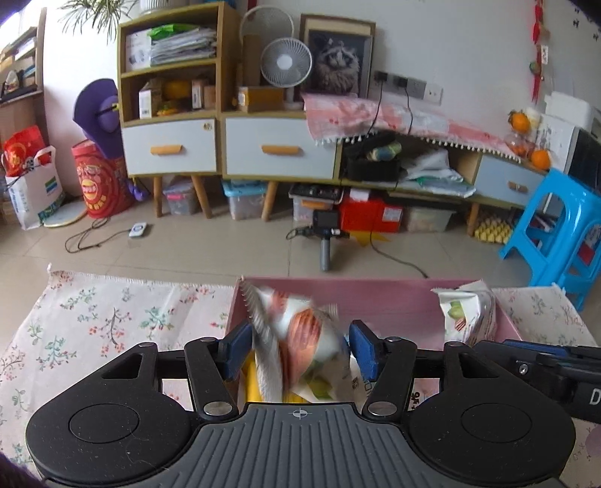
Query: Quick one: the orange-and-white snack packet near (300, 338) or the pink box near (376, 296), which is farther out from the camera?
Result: the pink box
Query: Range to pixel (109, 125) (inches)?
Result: 31.0 in
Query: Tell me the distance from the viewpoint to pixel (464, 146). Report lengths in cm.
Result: 82.1 cm
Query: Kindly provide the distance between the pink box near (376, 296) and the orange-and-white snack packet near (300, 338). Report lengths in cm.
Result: 14.8 cm
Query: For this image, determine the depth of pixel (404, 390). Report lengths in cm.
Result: 6.7 cm
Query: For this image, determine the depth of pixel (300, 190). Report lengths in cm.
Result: 95.8 cm
